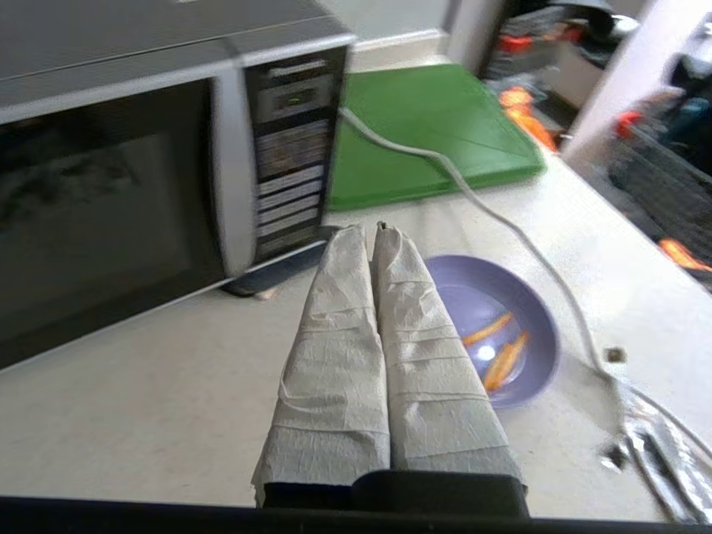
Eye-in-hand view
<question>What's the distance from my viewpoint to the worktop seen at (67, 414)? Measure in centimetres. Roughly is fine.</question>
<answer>44 centimetres</answer>
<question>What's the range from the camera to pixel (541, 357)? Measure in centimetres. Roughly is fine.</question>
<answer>54 centimetres</answer>
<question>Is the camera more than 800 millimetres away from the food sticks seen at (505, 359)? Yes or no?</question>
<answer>no</answer>
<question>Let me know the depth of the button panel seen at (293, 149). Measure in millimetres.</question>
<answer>409 millimetres</answer>
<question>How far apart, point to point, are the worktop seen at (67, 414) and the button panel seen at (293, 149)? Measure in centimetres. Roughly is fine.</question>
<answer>33 centimetres</answer>
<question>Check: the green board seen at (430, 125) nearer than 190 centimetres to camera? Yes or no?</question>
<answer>yes</answer>
